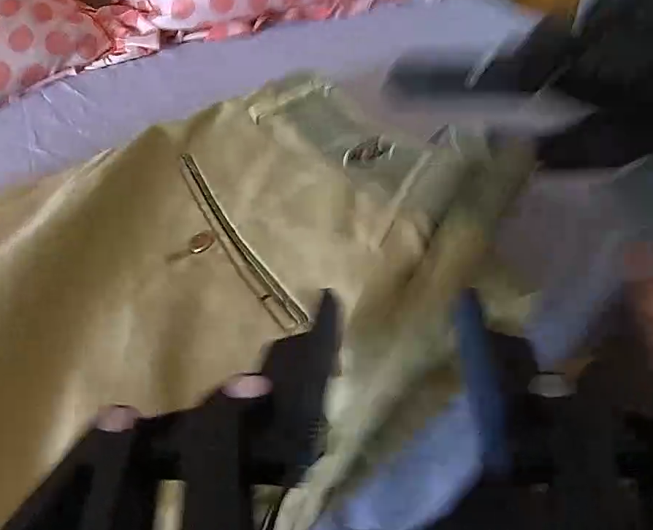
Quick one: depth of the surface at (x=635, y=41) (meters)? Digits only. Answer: 0.107
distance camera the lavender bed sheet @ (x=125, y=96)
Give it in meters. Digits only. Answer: 0.341
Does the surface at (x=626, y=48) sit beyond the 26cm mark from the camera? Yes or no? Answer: no
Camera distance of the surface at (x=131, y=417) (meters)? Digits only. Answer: 0.075
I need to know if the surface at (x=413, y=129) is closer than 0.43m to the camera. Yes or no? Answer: yes
